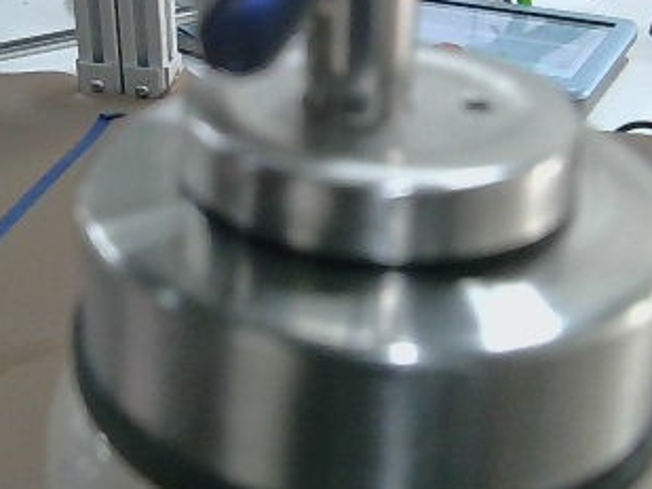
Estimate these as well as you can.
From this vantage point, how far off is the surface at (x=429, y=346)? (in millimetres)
approx. 180 mm
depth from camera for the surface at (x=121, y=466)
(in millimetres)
approx. 214 mm
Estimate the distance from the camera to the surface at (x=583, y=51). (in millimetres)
approx. 946 mm
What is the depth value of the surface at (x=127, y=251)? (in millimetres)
approx. 194 mm
